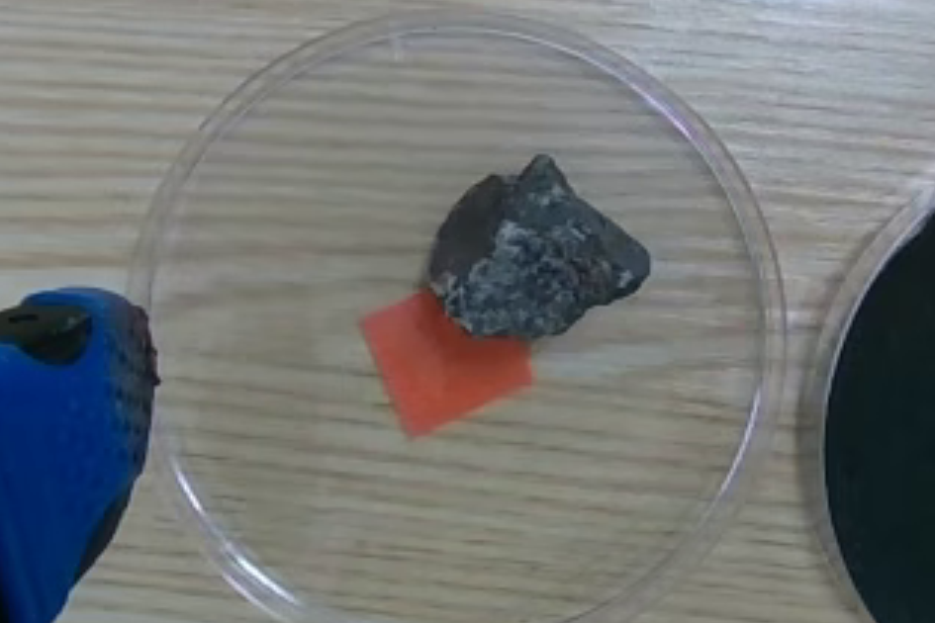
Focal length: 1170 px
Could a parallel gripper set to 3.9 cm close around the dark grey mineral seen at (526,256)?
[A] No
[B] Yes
[B] Yes
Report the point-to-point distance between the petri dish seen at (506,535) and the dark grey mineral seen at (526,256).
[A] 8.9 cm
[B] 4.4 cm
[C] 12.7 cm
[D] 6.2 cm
[B] 4.4 cm
